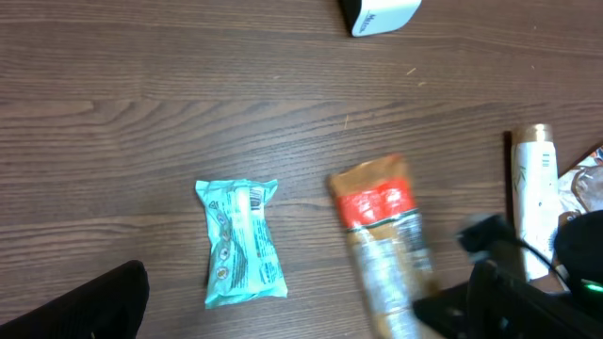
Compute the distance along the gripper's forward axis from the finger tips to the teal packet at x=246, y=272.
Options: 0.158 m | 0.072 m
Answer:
0.158 m
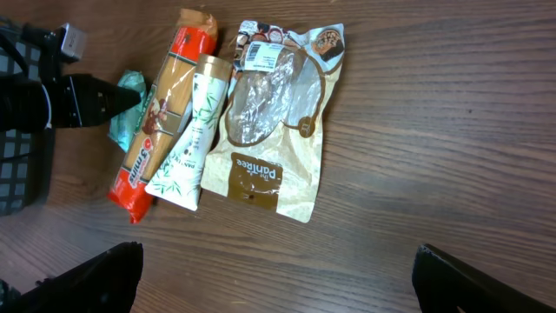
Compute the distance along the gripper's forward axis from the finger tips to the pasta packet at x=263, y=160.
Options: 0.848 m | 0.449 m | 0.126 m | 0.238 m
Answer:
0.238 m
